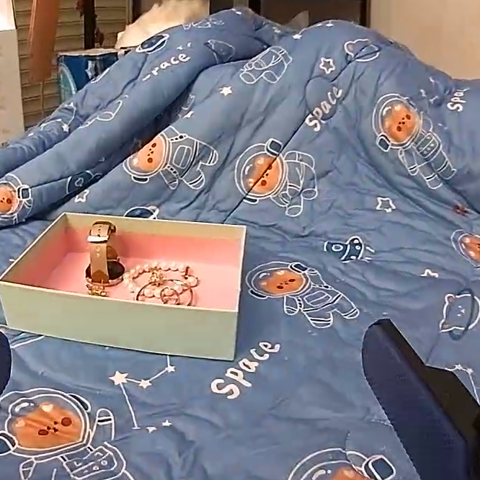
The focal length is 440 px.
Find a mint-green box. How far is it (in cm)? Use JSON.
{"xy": [45, 298], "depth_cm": 33.3}
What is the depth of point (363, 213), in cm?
52.3
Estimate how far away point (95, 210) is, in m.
0.550
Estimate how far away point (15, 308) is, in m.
0.345
